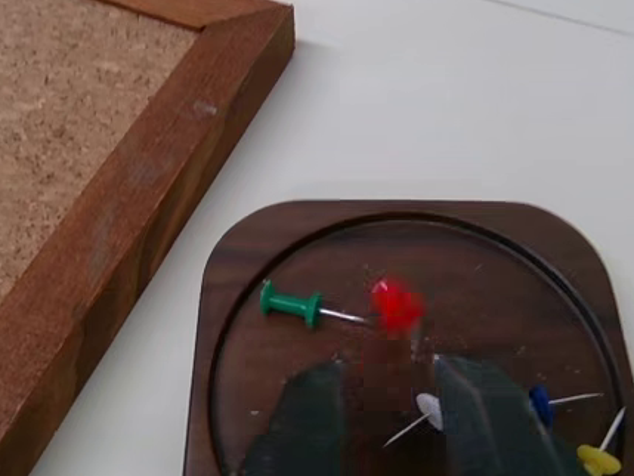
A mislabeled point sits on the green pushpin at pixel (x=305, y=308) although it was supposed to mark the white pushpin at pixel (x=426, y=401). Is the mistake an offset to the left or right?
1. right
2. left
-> 2
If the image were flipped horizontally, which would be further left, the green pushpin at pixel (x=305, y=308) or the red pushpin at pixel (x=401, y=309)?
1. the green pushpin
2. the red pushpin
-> 2
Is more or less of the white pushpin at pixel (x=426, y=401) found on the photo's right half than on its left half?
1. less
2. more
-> 2
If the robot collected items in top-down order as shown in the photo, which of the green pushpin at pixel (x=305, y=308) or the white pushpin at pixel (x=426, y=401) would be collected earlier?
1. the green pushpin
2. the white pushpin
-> 1
